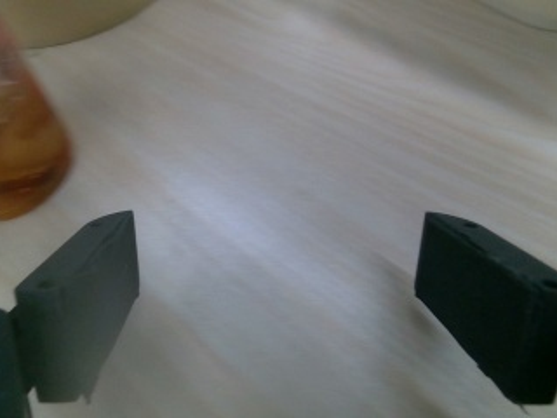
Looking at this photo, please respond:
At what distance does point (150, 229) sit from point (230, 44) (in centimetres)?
9.9

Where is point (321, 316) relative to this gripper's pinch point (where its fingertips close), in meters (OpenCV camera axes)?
(0.014, 0.026, 0.005)

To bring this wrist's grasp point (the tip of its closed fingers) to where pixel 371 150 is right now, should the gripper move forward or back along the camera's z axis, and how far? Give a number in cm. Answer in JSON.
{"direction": "forward", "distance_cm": 3.5}

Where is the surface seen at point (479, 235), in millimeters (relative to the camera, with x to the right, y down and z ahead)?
(42, 6, 83)

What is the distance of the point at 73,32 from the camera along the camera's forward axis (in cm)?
17.8

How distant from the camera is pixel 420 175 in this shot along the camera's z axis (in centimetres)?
14.3

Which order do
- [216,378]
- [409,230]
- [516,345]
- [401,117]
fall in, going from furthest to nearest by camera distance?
[401,117], [409,230], [216,378], [516,345]

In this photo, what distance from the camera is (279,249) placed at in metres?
0.128

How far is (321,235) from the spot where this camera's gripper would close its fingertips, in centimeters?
2.4

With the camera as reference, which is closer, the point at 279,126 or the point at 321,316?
the point at 321,316

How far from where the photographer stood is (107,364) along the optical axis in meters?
0.110

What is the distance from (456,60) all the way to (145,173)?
0.141 meters

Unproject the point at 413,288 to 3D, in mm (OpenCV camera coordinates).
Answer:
(42, 25, 122)

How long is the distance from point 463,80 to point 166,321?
0.495 feet

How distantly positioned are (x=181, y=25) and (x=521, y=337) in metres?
0.185

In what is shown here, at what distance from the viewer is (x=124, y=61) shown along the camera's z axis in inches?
6.79

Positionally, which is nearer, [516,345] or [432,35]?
[516,345]

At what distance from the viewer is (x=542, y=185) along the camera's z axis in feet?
0.462

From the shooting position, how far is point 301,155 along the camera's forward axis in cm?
14.6

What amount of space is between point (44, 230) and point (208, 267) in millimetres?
63

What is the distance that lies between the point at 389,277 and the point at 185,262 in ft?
0.218

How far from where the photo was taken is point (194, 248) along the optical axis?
12.8 centimetres

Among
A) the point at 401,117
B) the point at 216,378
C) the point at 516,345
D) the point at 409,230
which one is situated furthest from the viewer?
the point at 401,117

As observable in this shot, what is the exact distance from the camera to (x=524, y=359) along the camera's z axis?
6.8 cm

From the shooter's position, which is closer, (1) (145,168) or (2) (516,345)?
(2) (516,345)

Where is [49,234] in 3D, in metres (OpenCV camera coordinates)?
(-0.083, 0.009, 0.130)

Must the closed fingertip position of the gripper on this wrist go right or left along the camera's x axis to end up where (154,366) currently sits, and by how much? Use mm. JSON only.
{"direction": "left", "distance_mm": 36}
